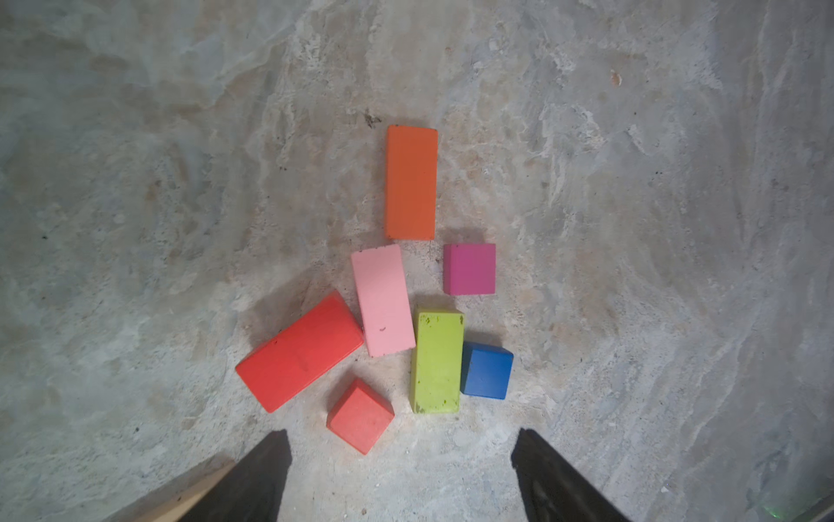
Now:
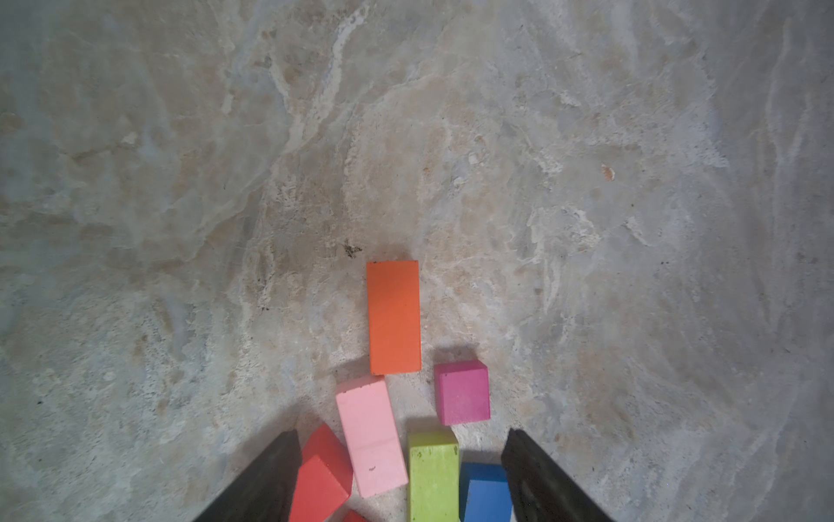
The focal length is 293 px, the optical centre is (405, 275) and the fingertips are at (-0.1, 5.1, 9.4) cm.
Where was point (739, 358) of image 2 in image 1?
[714, 270]
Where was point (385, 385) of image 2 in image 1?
[400, 251]
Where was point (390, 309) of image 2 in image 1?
[408, 177]
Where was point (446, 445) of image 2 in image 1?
[453, 314]
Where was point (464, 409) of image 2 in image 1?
[470, 286]
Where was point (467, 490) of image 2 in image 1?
[469, 359]
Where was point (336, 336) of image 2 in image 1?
[352, 205]
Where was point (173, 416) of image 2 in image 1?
[185, 267]
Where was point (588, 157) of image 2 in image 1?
[599, 60]
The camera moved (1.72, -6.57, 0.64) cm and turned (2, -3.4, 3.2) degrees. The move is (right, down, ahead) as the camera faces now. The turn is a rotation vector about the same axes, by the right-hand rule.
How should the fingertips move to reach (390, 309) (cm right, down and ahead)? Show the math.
In image 1: (408, 177)
Lens distortion: small
Corrected for the turn = (408, 177) rotated by (-2, 3.4, -3.2) degrees = (420, 188)
Shift in y = 188 - 309 = -121 px
Pixels from centre = 188 - 275 = -87 px
Depth = (focal length * move down - pixels from centre * move ahead) / shift = (293 * (-6.57) - (-87) * 0.64) / (-121) = (-1925.01 - (-55.68)) / (-121) = -1869.33 / (-121) = 15.4 cm
Right of the camera = (x - centre x) * depth / focal length = (390 - 405) * 15.4 / 293 = -0.8 cm
Down from the camera = (y - centre y) * depth / focal length = (309 - 275) * 15.4 / 293 = 1.8 cm
Offset = (right, down, depth) - fingertips = (-0.8, 1.8, 15.4) - (-0.1, 5.1, 9.4) = (-0.7, -3.3, 6.0) cm
Would the fingertips close on that exact spot? no
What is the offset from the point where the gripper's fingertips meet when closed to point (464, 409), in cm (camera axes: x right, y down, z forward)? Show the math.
In image 1: (470, 286)
Lens distortion: small
Corrected for the turn = (470, 286) rotated by (-2, 3.4, -3.2) degrees = (489, 292)
Shift in y = 292 - 409 = -117 px
Pixels from centre = 292 - 275 = 17 px
Depth = (focal length * move down - pixels from centre * move ahead) / shift = (293 * (-6.57) - 17 * 0.64) / (-117) = (-1925.01 - 10.88) / (-117) = -1935.89 / (-117) = 16.5 cm
Right of the camera ~ 3.3 cm
Down from the camera ~ 7.1 cm
Offset = (right, down, depth) - fingertips = (3.3, 7.1, 16.5) - (-0.1, 5.1, 9.4) = (3.4, 2.0, 7.1) cm
Would the fingertips close on that exact spot? no
